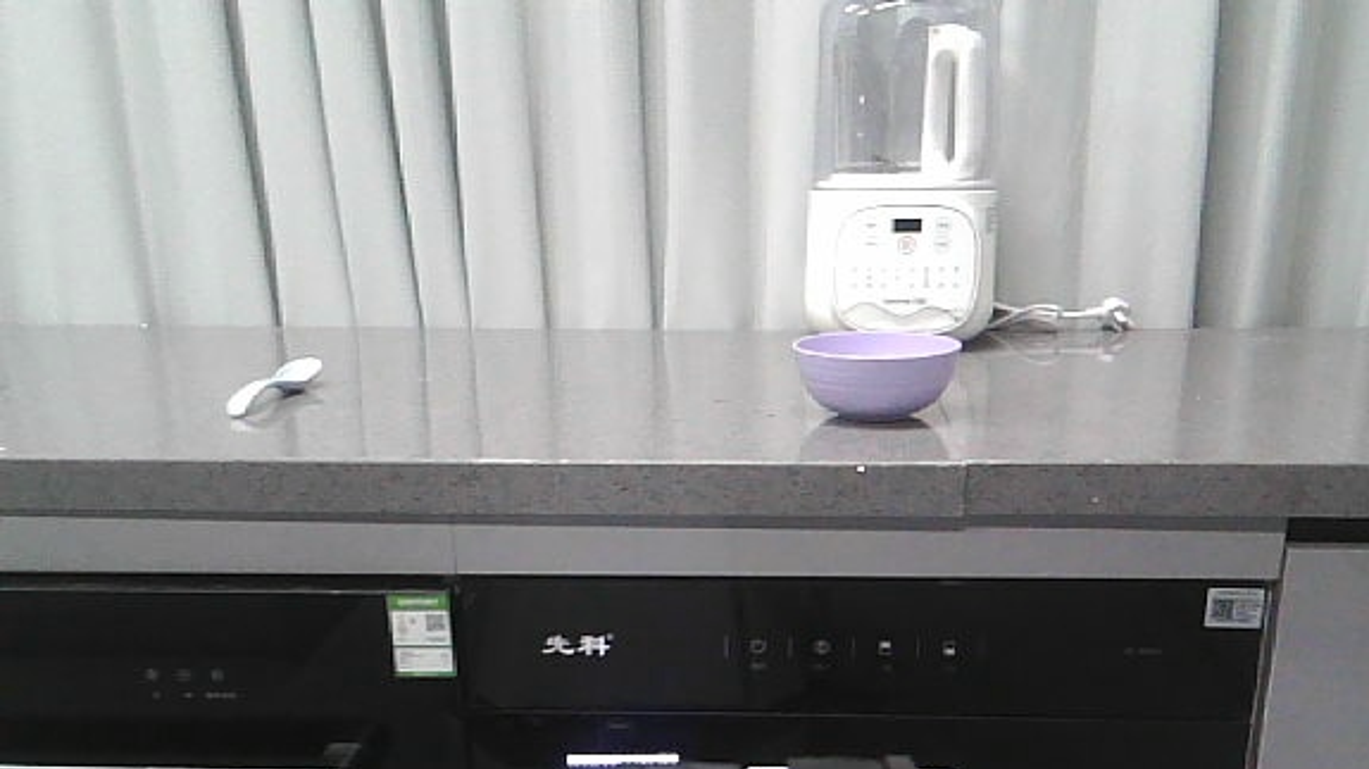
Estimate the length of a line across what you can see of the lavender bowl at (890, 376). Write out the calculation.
True span ~ 11.4 cm
Opposite edges: (803, 376), (951, 376)
Apparent span = 951 - 803 = 148 px
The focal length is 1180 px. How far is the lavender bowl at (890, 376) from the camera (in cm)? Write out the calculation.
Distance from the camera = focal length * true span / apparent span = 1180 * 11.4 / 148 = 90.9 cm
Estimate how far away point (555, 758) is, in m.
0.915
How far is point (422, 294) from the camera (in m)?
1.443
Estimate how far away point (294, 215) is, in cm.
142.6
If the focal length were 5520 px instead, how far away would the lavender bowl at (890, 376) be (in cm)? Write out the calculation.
Distance from the camera = focal length * true span / apparent span = 5520 * 11.4 / 148 = 425.2 cm
